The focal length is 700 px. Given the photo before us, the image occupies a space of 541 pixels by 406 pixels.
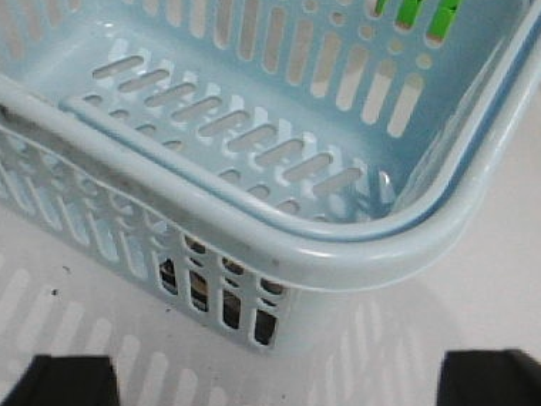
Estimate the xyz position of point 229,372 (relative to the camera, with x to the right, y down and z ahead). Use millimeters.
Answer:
(-23, 95, 390)

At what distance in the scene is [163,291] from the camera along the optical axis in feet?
1.264

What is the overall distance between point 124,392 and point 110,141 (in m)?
0.193

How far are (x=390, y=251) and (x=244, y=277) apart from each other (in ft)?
0.306

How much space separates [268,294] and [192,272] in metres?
0.070

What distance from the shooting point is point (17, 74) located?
462mm

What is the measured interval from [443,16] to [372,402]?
21.6cm

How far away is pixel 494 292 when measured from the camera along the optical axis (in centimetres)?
43.5

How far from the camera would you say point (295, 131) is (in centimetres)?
47.8

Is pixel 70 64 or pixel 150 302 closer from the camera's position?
pixel 150 302

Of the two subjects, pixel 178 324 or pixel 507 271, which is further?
pixel 507 271

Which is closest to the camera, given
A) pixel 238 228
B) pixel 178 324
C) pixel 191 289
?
pixel 238 228

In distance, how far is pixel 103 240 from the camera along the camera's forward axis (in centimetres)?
37.5

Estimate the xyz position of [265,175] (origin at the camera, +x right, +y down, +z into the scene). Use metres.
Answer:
(-0.003, -0.018, 0.455)

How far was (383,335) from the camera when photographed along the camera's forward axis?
41.2cm

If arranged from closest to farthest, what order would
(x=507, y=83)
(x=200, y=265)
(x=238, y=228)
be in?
(x=238, y=228)
(x=507, y=83)
(x=200, y=265)

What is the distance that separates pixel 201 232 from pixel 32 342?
202 mm

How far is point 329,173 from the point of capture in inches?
18.23

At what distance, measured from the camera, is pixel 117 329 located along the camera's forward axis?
39.6cm

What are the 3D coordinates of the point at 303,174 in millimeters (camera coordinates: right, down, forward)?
(22, -19, 460)

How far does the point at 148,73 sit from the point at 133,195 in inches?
10.71

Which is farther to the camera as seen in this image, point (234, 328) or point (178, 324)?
point (178, 324)

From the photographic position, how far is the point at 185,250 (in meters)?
0.312
